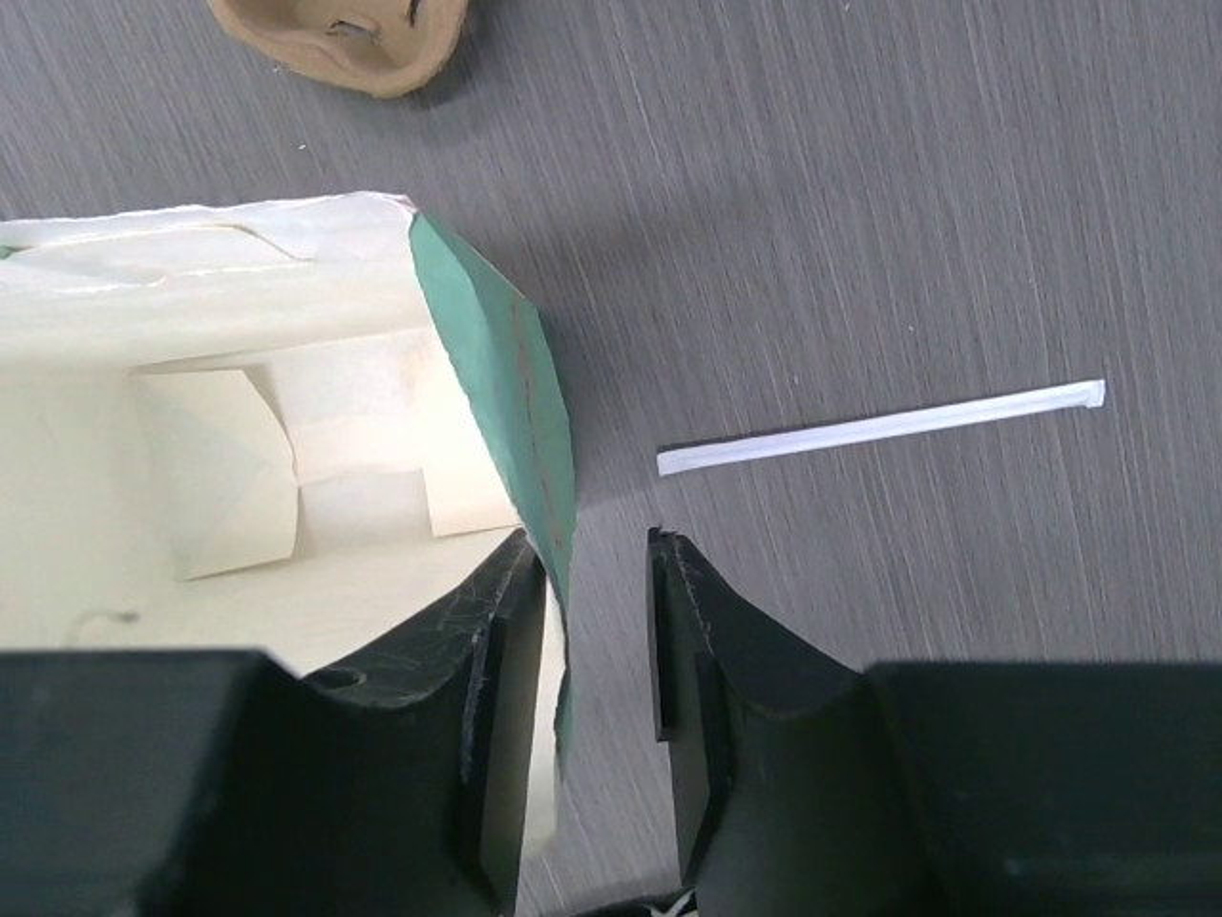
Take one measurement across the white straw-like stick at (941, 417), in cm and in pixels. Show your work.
Actual size ≈ 24.2 cm
Opposite edges: (657, 463), (1104, 392)
Apparent size = √((1104 − 657)² + (463 − 392)²) = 453 px
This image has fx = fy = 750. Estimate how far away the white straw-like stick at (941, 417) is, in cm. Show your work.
Depth = focal length × actual size ÷ apparent size = 750 × 24.2 ÷ 453 = 40.1 cm
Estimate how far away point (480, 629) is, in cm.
9.1
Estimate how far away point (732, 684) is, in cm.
7.3
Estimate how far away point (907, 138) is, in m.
0.360
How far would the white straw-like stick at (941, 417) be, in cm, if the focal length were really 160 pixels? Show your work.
Depth = focal length × actual size ÷ apparent size = 160 × 24.2 ÷ 453 = 8.5 cm
